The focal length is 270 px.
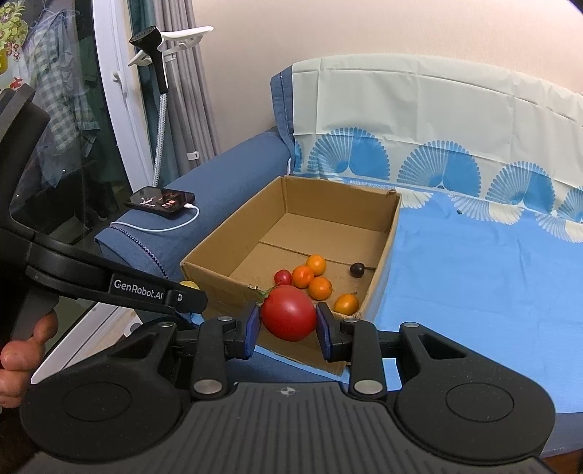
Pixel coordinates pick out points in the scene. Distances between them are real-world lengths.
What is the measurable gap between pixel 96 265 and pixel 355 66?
86.4 centimetres

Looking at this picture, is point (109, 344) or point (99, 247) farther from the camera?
point (109, 344)

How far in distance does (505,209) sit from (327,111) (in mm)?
634

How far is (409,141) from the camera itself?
0.724 m

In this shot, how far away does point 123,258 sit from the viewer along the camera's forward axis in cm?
40.3

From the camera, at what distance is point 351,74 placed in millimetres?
708

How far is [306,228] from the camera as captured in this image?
0.625 meters

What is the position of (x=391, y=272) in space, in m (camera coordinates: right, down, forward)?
(0.208, 0.058, 0.529)

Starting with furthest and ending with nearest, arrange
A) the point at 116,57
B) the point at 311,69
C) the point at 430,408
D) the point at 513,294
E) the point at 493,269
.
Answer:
the point at 116,57 → the point at 311,69 → the point at 493,269 → the point at 513,294 → the point at 430,408

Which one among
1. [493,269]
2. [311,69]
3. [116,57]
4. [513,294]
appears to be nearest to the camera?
[513,294]

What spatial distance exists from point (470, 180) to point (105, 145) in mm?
1596

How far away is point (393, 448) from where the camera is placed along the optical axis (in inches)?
1.45

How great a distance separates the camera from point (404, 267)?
53.3 centimetres

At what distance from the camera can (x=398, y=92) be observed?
0.676 meters

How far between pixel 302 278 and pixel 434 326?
0.246 meters

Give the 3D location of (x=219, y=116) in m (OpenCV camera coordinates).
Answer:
(-0.325, -0.600, 1.160)

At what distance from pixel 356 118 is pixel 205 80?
2.536ft

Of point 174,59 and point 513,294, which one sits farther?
point 174,59

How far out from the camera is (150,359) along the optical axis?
0.066 metres

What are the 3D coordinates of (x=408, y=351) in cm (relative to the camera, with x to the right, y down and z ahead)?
(3.8, 3.4, 7.6)

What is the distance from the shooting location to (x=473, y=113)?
1.980 feet

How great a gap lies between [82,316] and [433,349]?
1338 mm

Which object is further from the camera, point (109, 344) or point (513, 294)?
point (109, 344)
